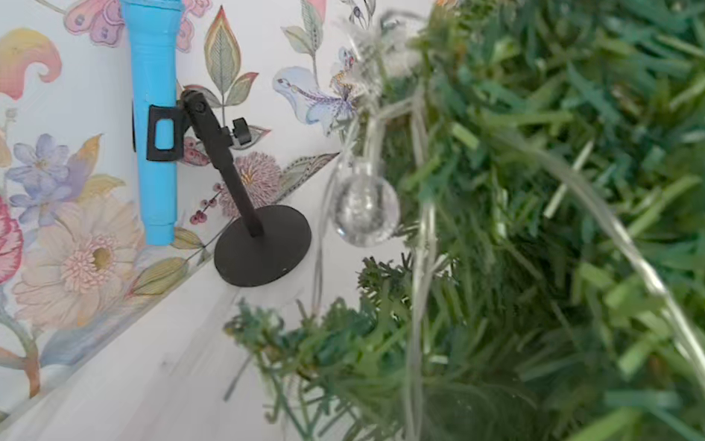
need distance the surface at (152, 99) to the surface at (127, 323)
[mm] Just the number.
243
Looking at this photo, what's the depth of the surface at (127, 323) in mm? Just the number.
575
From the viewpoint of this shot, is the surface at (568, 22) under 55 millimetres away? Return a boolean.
false
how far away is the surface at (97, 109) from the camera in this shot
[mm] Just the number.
511
